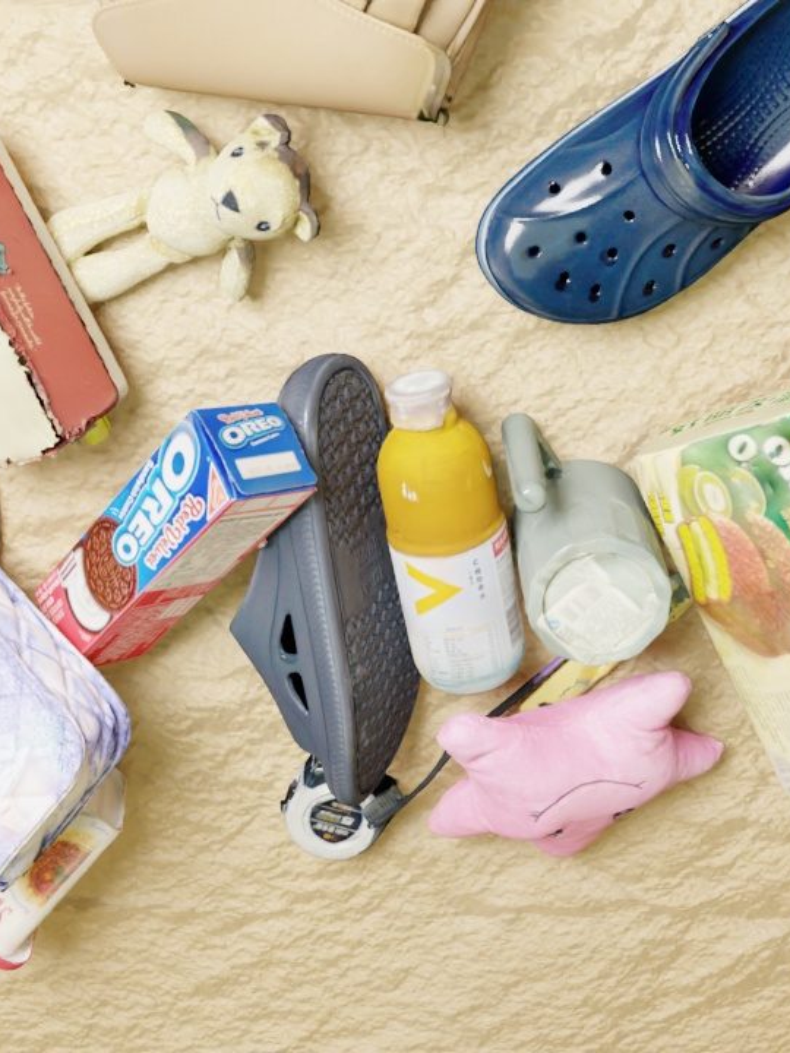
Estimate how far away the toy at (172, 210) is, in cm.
69.4
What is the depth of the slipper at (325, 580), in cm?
77.6
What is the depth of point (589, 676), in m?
0.830
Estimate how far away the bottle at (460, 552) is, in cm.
75.9
